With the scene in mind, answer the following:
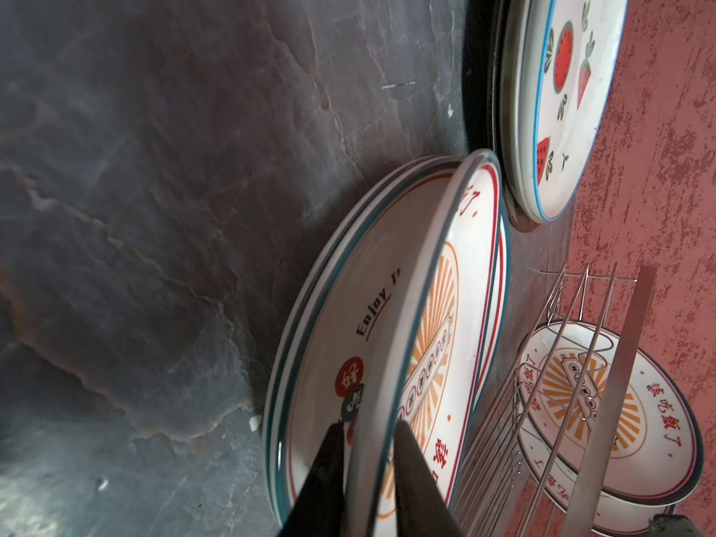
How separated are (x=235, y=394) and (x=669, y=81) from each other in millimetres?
591

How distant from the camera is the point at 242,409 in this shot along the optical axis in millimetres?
121

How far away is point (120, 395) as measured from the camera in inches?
3.57

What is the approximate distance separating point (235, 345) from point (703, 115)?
0.59 metres

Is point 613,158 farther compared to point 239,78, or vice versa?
point 613,158

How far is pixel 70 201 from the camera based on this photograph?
0.246 ft

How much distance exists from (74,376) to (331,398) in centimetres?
8.3

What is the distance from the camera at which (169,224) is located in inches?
3.54

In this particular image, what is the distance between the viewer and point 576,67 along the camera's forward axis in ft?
0.77

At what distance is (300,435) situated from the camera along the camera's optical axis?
110mm

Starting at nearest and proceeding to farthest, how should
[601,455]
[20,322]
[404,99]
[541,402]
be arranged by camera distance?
[20,322] < [404,99] < [601,455] < [541,402]

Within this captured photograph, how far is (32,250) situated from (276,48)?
8.4 cm

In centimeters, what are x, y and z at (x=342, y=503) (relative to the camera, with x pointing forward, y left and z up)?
(7.2, 0.4, -5.2)

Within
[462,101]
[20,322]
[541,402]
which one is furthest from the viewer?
[541,402]

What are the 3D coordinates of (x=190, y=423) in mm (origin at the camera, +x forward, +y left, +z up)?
(107, 58, -50)

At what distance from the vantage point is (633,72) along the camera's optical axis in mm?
398

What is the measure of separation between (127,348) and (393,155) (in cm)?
12.7

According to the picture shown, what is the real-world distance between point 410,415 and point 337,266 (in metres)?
0.11

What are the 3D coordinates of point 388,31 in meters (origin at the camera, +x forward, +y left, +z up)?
(0.131, -0.013, 0.096)

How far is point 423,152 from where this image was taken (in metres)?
0.17

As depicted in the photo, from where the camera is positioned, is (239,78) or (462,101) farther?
(462,101)

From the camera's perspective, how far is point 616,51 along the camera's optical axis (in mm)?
259

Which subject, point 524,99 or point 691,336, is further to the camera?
point 691,336
